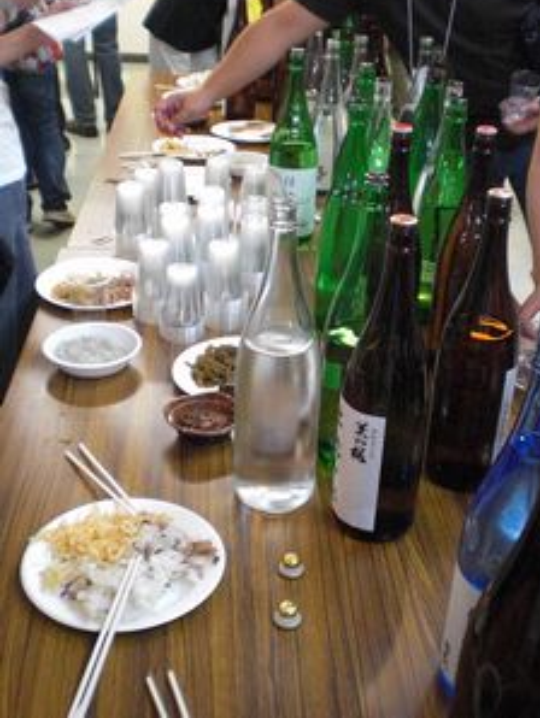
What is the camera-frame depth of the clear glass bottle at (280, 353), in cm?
111.5
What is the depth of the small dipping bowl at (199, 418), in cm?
129.9
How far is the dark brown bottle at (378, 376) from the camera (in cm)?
107.1
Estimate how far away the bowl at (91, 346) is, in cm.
145.6
